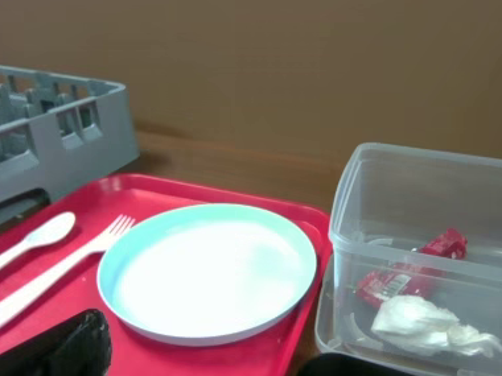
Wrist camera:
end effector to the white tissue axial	15.3 centimeters.
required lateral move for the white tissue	Right.
